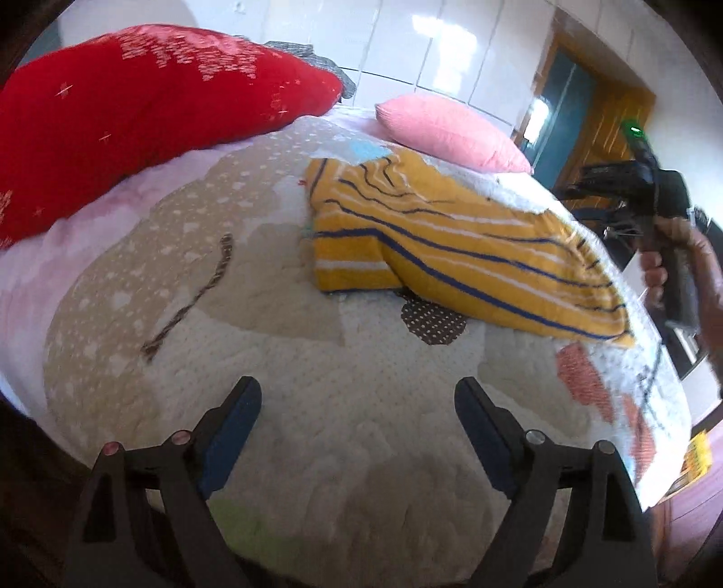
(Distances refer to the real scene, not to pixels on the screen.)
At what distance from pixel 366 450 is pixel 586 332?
240 mm

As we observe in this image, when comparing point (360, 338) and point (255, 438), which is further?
point (360, 338)

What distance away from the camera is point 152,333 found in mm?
120

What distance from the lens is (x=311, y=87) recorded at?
0.491 meters

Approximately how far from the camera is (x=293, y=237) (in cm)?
21.4

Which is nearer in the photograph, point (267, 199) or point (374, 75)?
point (267, 199)

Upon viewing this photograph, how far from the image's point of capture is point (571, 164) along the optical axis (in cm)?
223.1

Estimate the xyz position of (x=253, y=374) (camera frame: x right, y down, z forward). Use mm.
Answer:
(-51, 34, 123)

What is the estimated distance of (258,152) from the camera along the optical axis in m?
0.336

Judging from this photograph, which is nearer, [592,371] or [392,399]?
[392,399]

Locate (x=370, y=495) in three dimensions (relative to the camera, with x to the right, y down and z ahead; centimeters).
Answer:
(0.5, 8.5, 10.2)

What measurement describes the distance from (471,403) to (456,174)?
0.523m

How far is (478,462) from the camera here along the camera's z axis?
4.64 inches

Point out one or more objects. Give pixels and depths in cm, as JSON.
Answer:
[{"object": "pink pillow", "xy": [447, 134], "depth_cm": 53.0}, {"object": "quilted patchwork bed cover", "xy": [316, 385], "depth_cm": 12.8}]

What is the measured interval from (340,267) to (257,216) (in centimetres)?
10.9

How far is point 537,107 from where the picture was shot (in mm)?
1999

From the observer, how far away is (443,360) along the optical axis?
0.160m

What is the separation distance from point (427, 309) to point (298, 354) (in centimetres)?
9.8
